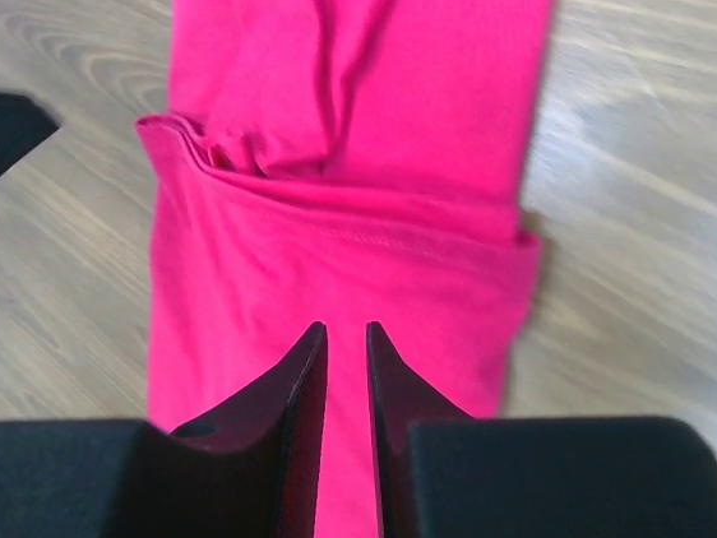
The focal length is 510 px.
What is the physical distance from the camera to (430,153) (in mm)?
209

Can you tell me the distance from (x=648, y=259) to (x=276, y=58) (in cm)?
18.2

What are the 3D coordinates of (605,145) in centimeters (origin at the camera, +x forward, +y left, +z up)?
(17.8, -8.8, 4.4)

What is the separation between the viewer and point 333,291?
0.790 feet

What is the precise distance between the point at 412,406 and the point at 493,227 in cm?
12.4

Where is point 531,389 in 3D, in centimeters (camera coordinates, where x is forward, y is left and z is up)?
(20.3, -7.0, -4.9)

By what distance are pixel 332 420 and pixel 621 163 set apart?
0.174 metres

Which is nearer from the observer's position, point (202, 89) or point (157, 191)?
point (202, 89)

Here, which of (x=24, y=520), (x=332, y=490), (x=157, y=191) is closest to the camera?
(x=24, y=520)

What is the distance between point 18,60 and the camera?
1.173 feet

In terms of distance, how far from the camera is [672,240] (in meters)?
0.171

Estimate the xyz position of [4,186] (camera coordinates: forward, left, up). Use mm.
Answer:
(392, 276, 64)

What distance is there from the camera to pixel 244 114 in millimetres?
247

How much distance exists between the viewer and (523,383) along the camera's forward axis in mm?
204

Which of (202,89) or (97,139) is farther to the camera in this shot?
(97,139)

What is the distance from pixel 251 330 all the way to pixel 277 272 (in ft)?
0.131

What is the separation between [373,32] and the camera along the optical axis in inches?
8.44

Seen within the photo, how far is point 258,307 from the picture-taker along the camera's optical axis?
0.268 meters

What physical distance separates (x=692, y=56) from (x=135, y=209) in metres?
0.291

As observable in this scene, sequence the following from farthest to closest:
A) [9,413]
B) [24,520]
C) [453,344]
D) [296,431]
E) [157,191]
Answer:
[9,413], [157,191], [453,344], [296,431], [24,520]

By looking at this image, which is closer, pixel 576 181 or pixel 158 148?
pixel 576 181

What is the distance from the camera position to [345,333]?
0.793 ft

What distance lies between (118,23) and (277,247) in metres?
0.177
